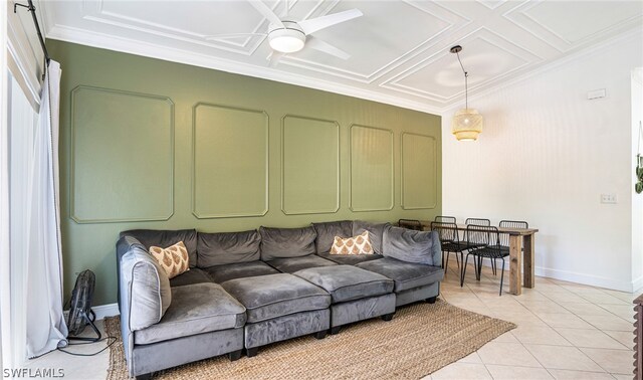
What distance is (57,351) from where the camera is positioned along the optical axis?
2607mm

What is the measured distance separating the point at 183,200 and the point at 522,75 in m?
5.32

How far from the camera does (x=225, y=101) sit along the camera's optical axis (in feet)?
13.3

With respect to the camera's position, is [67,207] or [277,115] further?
[277,115]

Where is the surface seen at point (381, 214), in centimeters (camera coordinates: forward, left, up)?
(553, -104, -43)

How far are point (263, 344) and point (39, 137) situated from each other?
2.56 metres

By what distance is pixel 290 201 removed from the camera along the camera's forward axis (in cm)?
455

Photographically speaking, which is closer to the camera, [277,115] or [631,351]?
[631,351]

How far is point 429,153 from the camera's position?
6.21 m

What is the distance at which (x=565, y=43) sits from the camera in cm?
408

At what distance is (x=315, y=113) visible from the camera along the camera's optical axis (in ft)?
15.7

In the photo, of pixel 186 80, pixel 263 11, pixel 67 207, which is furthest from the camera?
pixel 186 80

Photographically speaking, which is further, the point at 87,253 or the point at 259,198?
the point at 259,198

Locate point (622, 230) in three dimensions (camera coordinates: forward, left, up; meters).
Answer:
(4.11, -3.91, -0.53)

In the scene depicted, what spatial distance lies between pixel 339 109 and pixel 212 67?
1.98 meters

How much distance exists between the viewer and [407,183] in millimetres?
5879

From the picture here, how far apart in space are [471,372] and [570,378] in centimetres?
66

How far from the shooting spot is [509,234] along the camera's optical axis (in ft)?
13.7

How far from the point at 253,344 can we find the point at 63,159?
265cm

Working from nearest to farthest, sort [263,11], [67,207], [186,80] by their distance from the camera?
[263,11]
[67,207]
[186,80]

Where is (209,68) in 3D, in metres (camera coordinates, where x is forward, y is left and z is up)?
(3.95, 1.40, 1.51)

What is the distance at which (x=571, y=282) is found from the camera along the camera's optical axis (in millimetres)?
4508

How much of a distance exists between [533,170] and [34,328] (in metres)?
6.34
